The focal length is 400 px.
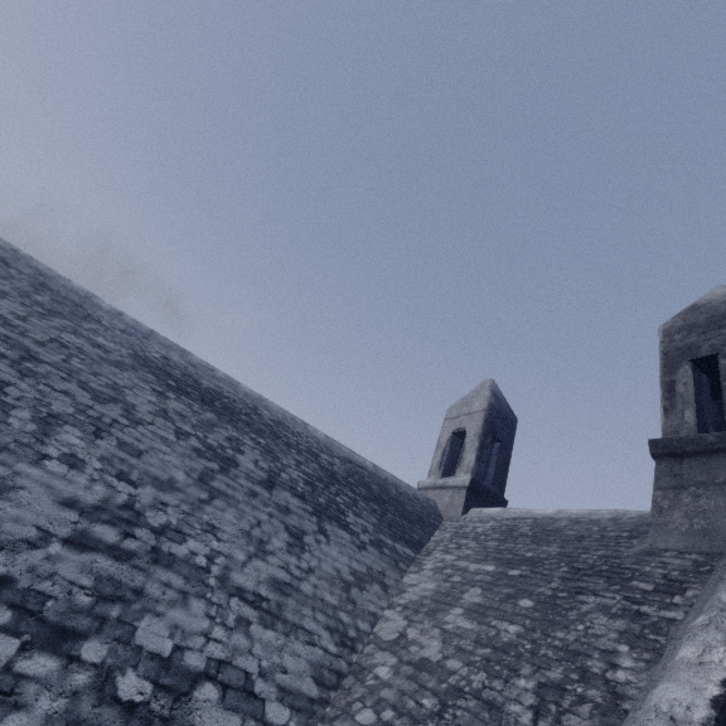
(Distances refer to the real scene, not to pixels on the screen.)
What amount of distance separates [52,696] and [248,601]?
1.79 m

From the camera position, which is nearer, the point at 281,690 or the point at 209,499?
the point at 281,690

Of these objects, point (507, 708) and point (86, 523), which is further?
point (86, 523)

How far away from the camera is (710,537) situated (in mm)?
4709

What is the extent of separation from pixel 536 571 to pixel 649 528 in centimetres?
154

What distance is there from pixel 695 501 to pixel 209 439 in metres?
6.54

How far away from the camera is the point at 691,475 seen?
525cm

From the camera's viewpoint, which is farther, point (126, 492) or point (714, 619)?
point (126, 492)

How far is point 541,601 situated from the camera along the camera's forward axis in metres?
4.64

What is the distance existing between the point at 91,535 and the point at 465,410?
9.22m

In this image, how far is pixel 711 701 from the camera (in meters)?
2.63

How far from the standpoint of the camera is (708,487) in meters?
5.01

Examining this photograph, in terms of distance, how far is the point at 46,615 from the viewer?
10.1 ft

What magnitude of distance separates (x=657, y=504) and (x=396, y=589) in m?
3.76

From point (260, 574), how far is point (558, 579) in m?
3.58

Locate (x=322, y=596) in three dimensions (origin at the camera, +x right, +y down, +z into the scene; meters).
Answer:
(-0.50, 2.85, 5.03)

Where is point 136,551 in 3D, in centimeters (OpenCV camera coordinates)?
(-218, 181, 395)

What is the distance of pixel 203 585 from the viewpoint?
4121 millimetres

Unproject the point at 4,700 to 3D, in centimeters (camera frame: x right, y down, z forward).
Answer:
(-225, 211, 261)

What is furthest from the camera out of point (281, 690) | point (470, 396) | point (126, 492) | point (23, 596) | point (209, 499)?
point (470, 396)

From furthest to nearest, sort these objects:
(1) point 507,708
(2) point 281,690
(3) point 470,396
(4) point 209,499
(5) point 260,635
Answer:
(3) point 470,396 → (4) point 209,499 → (5) point 260,635 → (2) point 281,690 → (1) point 507,708

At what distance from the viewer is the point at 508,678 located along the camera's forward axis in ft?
11.9

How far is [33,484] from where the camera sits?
3.80m
